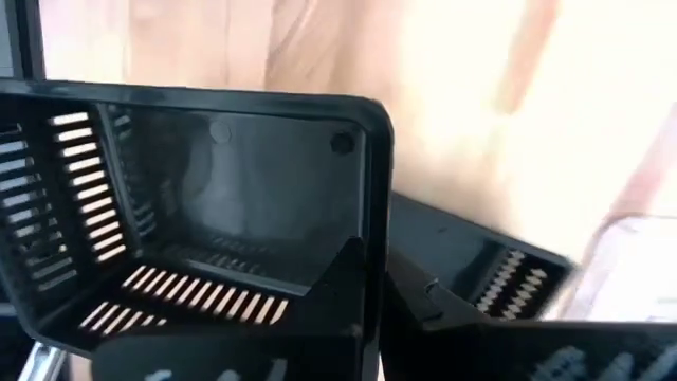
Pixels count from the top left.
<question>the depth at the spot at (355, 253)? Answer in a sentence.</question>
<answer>The spot at (355, 253) sits about 9.2 cm away.</answer>
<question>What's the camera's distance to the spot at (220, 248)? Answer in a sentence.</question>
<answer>The depth is 17.9 cm.</answer>
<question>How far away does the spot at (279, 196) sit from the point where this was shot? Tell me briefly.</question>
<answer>About 16.0 cm.</answer>
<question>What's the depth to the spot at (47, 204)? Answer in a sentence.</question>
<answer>The camera is 15.0 cm from the spot at (47, 204).</answer>
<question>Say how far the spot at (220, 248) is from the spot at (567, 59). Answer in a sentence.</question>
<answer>It's about 27.7 cm.</answer>
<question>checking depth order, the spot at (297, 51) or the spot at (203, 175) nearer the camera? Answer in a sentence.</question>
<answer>That's the spot at (203, 175).</answer>
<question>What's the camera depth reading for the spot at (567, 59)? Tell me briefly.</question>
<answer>About 25.4 cm from the camera.</answer>
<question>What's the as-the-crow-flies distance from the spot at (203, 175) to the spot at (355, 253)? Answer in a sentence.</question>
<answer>The distance is about 10.5 cm.</answer>
